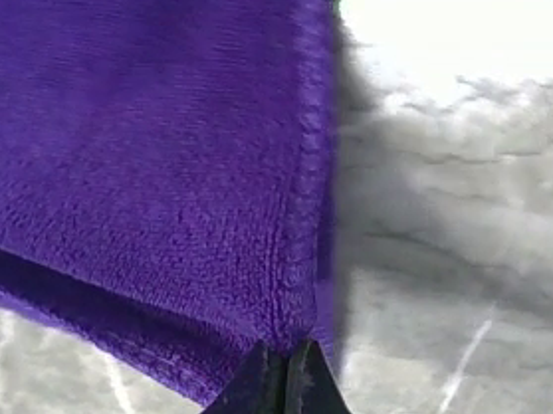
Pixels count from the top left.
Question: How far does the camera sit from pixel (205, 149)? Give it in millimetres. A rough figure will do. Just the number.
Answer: 172

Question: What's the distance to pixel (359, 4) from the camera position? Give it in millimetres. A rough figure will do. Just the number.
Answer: 144

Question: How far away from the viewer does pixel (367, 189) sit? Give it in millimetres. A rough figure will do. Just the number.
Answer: 161

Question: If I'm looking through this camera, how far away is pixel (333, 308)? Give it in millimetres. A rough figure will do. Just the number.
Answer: 181

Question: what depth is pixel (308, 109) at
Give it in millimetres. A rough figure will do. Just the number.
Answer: 156

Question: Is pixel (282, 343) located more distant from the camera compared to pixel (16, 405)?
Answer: No

